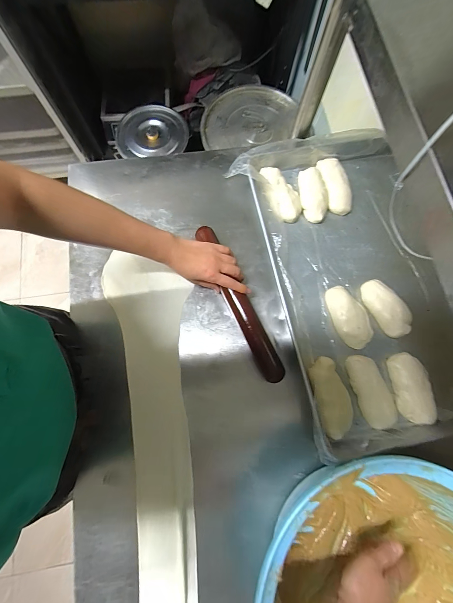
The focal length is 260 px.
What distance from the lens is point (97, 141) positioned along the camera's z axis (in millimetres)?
1353

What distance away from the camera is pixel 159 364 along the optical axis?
19.14 inches

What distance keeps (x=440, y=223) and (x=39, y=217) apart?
2.204 feet

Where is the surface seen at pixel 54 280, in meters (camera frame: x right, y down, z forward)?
(-1.006, -0.124, 1.497)

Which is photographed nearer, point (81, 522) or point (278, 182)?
point (81, 522)

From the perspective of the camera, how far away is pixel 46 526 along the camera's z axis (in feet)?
3.632

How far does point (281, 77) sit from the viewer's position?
112.1cm

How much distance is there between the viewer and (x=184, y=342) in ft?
1.619

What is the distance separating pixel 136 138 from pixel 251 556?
4.818 ft

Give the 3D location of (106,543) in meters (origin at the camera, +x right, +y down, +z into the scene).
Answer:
(-0.193, 0.389, 0.412)

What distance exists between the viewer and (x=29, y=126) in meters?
1.167

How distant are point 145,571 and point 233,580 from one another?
138 mm

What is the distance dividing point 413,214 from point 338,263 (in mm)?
170

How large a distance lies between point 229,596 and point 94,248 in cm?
64.8

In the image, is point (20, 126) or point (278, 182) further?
point (20, 126)

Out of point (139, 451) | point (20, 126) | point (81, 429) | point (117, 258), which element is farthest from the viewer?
point (20, 126)

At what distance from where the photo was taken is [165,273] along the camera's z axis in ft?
1.703

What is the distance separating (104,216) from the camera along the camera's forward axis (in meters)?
0.360

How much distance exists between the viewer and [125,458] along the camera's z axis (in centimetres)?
44.6

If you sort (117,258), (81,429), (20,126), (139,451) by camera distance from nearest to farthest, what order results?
(81,429) < (139,451) < (117,258) < (20,126)

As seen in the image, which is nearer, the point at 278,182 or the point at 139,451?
the point at 139,451

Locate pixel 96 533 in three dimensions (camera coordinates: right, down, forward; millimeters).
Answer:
(-211, 376, 415)

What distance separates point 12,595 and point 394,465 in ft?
5.209
